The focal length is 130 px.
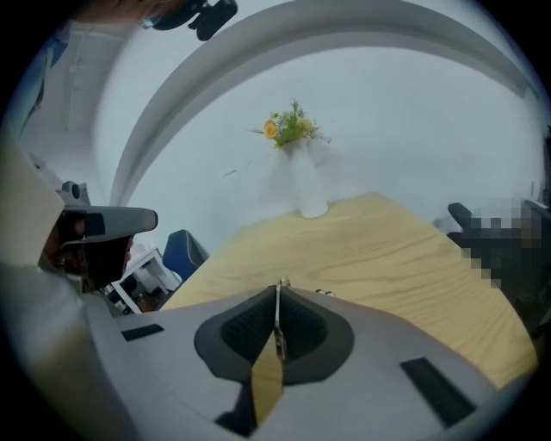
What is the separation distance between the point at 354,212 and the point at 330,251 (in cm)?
18.0

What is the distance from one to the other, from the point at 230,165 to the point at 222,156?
6.2cm

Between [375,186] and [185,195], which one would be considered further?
[185,195]

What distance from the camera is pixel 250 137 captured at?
48.3cm

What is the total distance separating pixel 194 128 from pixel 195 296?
74.3 cm

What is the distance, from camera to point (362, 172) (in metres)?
0.426

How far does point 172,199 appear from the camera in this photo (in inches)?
29.22

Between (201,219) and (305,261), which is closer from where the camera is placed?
(305,261)

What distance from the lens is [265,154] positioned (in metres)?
0.498

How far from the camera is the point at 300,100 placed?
382 millimetres

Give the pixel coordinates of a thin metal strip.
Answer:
[277, 319]

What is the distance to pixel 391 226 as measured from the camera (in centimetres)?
22.7

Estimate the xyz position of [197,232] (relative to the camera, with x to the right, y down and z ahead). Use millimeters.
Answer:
(-525, 77, 782)

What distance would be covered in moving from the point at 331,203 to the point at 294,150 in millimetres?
243

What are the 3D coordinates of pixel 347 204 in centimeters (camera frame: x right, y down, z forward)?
(24.5, -5.5, 41.9)

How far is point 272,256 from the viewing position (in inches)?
12.40

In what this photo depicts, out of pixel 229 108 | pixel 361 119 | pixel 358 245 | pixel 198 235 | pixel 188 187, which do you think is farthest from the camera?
pixel 198 235

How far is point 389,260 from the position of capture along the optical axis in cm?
16.5
